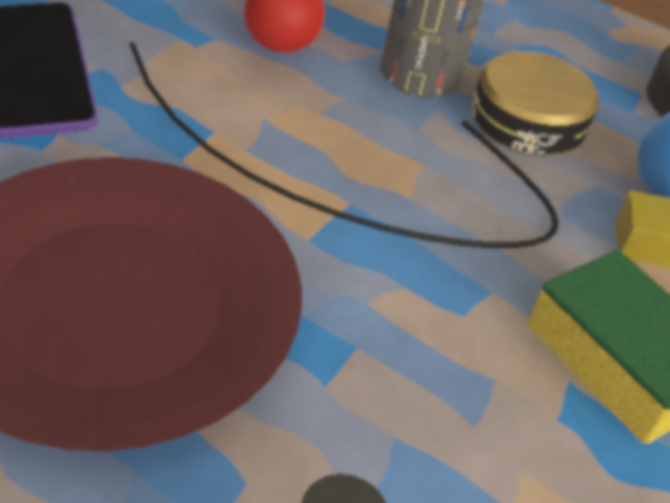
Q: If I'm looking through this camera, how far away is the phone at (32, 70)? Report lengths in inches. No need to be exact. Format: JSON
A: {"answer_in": 26}
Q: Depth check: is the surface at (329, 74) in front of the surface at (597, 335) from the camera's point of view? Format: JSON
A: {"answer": false}
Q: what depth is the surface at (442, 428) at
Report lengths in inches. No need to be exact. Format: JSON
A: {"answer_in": 20}
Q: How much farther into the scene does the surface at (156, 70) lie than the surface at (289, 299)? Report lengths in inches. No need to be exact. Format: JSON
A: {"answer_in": 6}
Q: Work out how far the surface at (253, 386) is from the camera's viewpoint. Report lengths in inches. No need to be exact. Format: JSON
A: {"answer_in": 19}
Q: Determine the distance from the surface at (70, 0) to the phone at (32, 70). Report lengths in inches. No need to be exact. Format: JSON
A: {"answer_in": 4}
